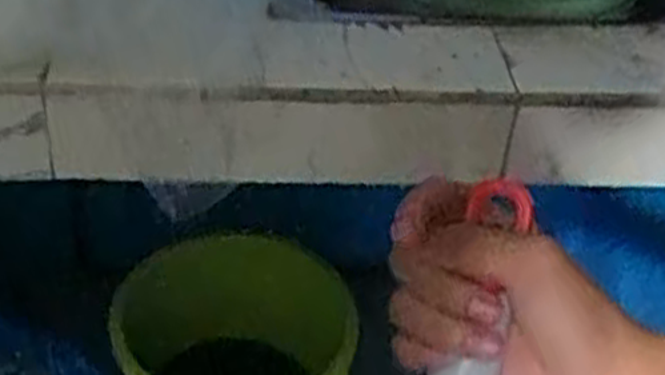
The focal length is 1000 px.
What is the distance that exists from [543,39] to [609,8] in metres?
0.107

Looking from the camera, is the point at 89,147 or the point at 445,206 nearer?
the point at 445,206

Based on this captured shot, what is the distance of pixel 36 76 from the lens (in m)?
0.819

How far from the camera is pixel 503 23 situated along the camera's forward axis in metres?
0.940

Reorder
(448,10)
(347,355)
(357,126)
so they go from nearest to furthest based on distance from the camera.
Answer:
(357,126), (448,10), (347,355)

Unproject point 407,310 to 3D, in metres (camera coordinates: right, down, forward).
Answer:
(0.031, 0.051, 0.422)

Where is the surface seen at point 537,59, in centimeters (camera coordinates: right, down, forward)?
(19.1, -12.0, 93.6)

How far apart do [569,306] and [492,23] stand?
566 mm

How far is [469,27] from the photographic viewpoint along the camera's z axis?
3.064 feet

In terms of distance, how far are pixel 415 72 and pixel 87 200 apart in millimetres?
324

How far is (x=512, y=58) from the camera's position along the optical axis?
93.0 cm

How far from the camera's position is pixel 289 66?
85.2cm

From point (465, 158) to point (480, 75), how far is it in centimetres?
7.7

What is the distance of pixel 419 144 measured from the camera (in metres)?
0.880

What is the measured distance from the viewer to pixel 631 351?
1.350ft

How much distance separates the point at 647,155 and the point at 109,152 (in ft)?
1.569

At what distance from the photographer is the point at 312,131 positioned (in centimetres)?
85.6

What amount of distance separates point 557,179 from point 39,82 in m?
0.458

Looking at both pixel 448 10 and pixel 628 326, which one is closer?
pixel 628 326

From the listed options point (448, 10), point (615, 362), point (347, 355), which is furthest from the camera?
point (347, 355)

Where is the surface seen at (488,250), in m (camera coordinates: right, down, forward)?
(0.064, 0.026, 0.414)

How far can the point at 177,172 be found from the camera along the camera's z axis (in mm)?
891

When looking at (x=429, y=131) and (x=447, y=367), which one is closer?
(x=447, y=367)
